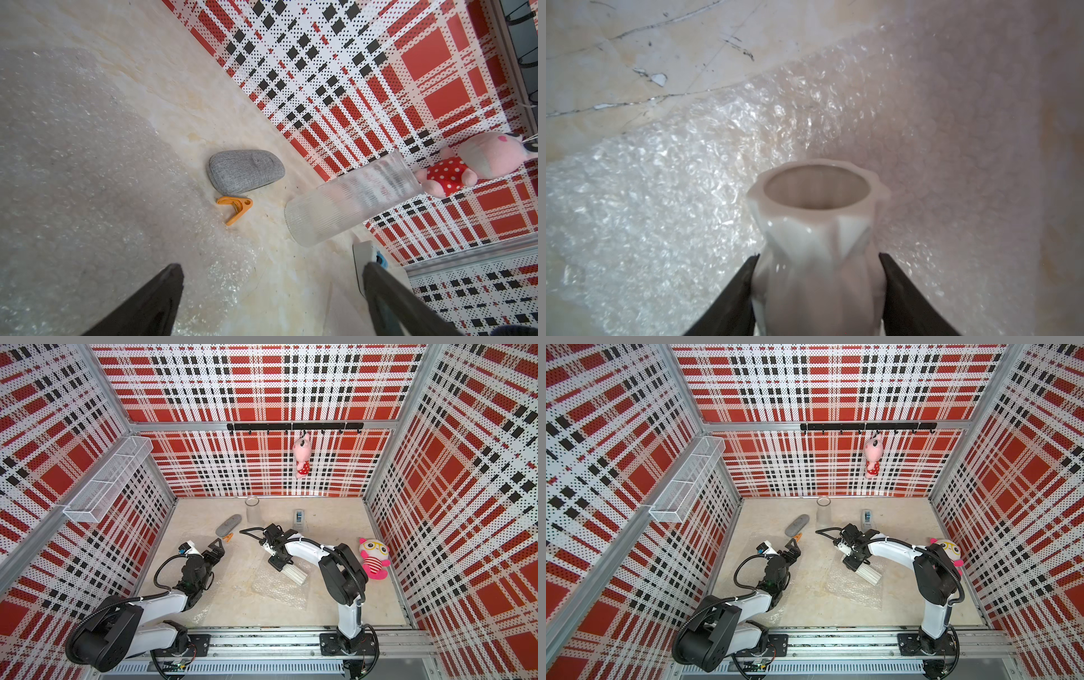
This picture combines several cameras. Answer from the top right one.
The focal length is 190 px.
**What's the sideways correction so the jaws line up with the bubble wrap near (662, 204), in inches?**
It's 3.7 inches to the left.

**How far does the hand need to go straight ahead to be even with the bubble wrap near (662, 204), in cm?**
Roughly 2.9 centimeters.

